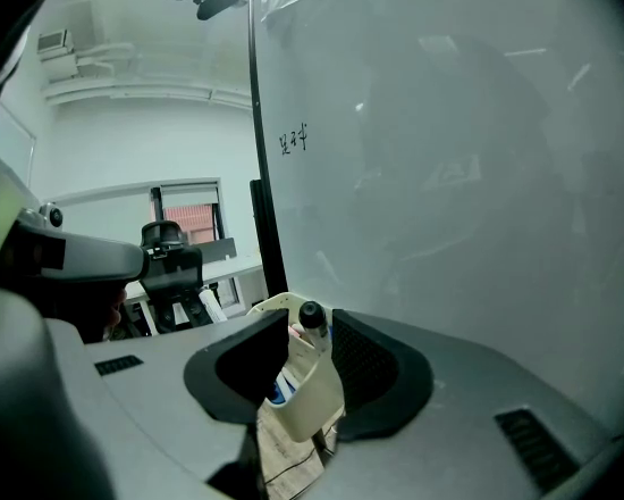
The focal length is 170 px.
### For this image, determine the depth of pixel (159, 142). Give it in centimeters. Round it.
about 139 centimeters

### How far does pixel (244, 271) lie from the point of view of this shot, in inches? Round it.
about 61 inches

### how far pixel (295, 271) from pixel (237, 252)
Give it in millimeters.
about 2211 millimeters

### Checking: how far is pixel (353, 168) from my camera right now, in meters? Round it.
about 0.13 meters

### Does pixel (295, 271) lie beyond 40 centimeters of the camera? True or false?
false

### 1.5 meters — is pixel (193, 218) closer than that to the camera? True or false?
false

